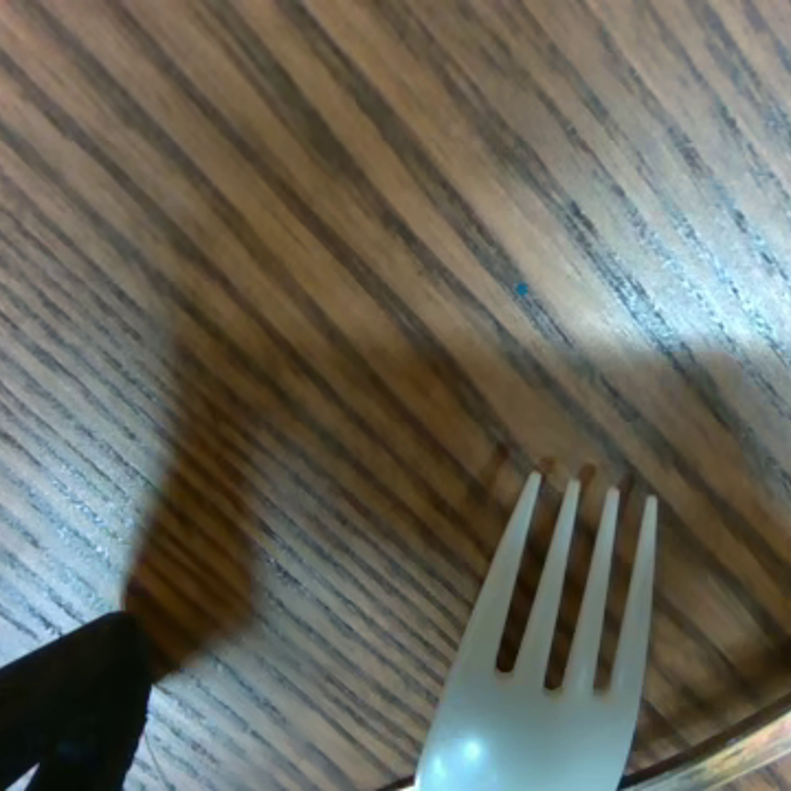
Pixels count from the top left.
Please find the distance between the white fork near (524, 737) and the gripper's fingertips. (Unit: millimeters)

approx 14mm

